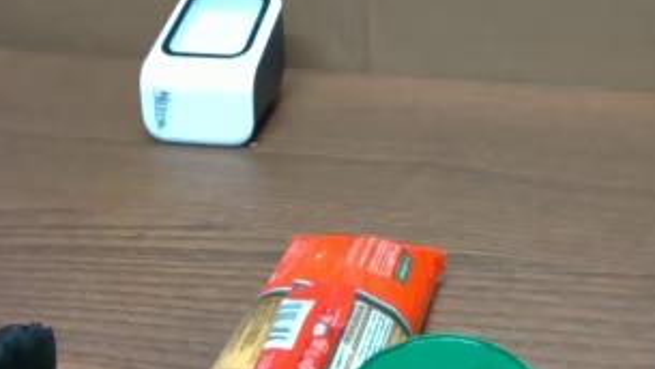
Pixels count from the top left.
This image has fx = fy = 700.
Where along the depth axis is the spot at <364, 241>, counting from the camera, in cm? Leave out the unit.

35.5

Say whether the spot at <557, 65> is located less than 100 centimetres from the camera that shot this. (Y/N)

Y

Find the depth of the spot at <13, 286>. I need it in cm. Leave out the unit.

41.1

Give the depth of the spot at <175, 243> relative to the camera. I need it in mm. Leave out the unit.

433

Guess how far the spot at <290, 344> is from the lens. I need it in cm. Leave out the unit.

29.3

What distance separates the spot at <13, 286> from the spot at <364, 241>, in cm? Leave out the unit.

20.2

